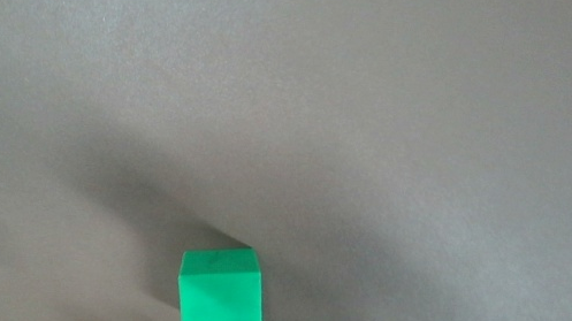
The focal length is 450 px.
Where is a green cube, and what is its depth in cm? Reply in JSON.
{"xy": [220, 298], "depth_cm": 17.8}
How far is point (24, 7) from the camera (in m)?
0.185
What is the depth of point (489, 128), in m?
0.201
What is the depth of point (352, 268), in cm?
21.6
